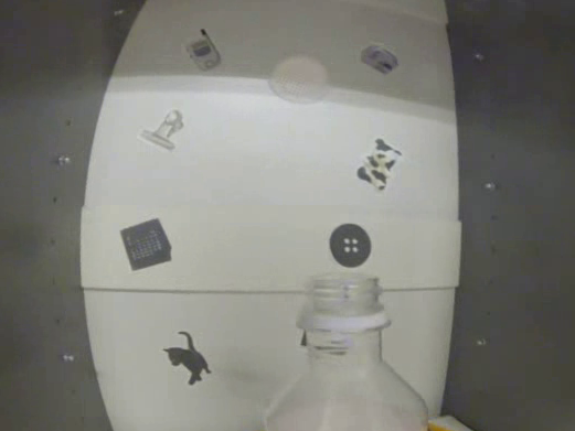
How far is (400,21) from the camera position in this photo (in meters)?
0.362

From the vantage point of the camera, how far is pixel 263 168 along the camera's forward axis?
0.313 metres

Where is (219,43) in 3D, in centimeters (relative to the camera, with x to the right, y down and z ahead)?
(-7.8, -20.3, 32.2)

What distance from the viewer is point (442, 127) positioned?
0.350 meters

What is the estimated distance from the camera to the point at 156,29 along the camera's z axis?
0.312m

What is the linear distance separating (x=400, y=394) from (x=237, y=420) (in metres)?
0.256

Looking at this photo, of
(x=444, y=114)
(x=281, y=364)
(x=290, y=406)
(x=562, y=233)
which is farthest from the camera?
(x=444, y=114)

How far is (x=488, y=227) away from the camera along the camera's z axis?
291 mm

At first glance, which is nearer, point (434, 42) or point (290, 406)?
point (290, 406)

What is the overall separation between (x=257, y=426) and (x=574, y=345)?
29.5 centimetres

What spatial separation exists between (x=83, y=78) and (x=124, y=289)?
0.207 metres

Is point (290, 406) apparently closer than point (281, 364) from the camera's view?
Yes

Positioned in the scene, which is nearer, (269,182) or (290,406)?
(290,406)

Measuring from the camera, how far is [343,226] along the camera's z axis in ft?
1.033

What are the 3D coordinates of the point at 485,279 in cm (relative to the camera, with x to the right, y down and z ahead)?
(18.4, 6.6, 28.7)

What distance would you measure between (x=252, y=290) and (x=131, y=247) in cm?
11.5

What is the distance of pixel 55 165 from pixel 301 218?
0.214 m

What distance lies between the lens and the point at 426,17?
1.211 ft

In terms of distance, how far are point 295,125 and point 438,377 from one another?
1.098 feet

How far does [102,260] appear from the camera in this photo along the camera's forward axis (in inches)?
10.99

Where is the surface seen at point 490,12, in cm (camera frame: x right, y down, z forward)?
(20.2, -26.4, 27.7)

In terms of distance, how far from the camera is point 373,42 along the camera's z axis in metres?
0.351

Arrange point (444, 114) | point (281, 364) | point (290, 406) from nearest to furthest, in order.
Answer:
point (290, 406) < point (281, 364) < point (444, 114)
